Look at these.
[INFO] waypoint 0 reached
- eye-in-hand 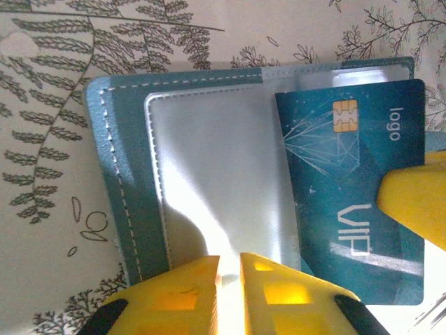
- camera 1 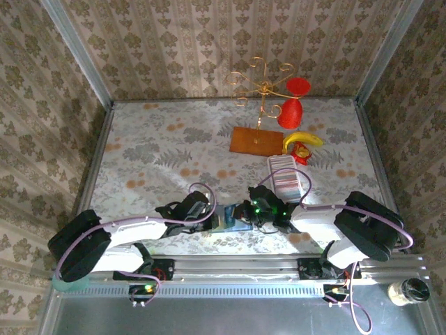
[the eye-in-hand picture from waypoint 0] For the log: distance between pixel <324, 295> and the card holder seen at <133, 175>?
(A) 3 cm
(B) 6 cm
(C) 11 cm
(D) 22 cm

B

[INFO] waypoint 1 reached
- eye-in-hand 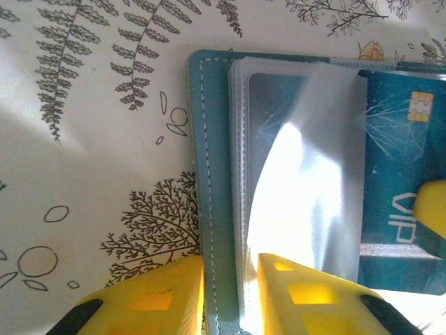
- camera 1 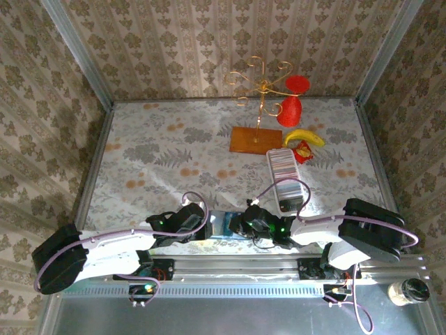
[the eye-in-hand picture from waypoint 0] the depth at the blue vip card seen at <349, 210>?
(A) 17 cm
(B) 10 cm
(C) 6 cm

B

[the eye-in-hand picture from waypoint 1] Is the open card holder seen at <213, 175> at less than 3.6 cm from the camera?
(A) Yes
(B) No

B

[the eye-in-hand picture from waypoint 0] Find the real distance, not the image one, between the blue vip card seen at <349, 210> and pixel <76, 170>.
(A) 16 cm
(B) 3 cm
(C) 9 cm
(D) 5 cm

C

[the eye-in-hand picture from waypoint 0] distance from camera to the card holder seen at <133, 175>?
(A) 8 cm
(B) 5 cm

A

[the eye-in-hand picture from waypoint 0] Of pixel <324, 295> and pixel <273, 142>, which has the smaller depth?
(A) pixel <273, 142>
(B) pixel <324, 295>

B

